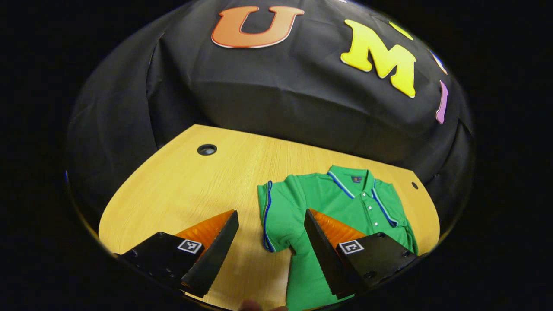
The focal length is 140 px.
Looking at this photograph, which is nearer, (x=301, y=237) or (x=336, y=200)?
(x=301, y=237)

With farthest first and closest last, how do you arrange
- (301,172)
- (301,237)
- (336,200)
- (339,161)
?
(339,161) → (301,172) → (336,200) → (301,237)

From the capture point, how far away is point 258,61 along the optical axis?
0.875ft

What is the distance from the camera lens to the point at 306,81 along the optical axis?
11.50 inches

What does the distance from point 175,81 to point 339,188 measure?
1.849 feet

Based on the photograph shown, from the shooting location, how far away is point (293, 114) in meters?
0.35

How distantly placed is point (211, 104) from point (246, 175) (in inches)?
10.97

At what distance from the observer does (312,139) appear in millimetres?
396

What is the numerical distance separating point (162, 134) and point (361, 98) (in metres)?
0.72

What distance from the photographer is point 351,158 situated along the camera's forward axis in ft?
1.16

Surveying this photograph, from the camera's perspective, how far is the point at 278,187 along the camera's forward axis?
0.717 feet

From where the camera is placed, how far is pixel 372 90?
0.27m

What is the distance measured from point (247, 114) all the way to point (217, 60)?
20.8 cm

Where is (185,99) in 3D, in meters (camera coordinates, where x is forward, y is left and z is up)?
(0.334, 0.289, 0.212)

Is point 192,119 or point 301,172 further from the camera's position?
point 192,119

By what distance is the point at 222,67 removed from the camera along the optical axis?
27.4 centimetres

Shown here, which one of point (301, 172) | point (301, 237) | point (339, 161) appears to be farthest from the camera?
point (339, 161)

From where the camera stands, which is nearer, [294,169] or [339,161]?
[294,169]

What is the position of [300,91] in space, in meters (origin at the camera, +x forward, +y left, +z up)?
(0.311, -0.063, 0.192)

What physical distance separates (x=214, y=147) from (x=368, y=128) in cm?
42.7

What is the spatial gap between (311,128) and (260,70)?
227mm

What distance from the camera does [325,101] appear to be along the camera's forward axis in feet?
1.04

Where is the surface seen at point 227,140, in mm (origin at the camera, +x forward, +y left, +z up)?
(313, 114, 47)
